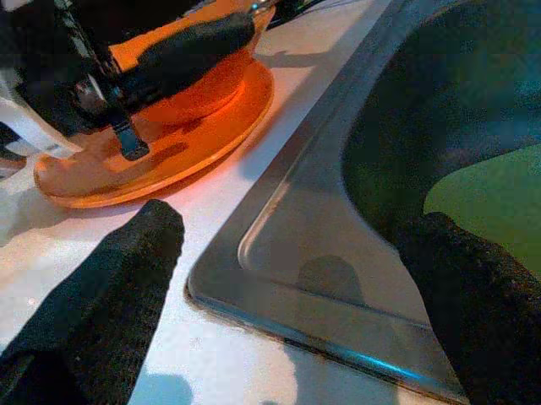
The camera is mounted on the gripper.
distance from camera to pixel column 253, row 241? (in cm)
Answer: 16.8 centimetres
Checking: how far is pixel column 293, row 331 from my camera right now? (in cm)
Answer: 12.6 centimetres
Which is farther out, pixel column 447, row 233 or pixel column 314, row 14?
Answer: pixel column 314, row 14
depth from camera for pixel column 297, row 256
(in cm)
Answer: 15.2 centimetres
Identify whichever of pixel column 357, row 78 and pixel column 115, row 77 lies farther from the camera.
Answer: pixel column 357, row 78
